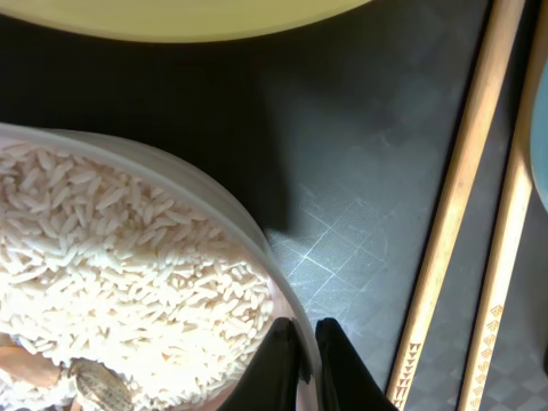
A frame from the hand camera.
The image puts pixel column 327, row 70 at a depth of 0.095 m.
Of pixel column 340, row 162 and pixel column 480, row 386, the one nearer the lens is pixel column 340, row 162.
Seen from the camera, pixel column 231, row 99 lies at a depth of 0.097 m.
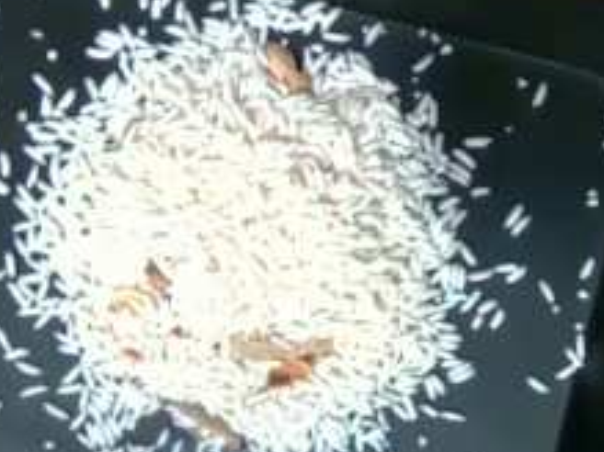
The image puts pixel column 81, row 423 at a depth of 0.240 m.
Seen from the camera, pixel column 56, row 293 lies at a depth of 0.238 m.
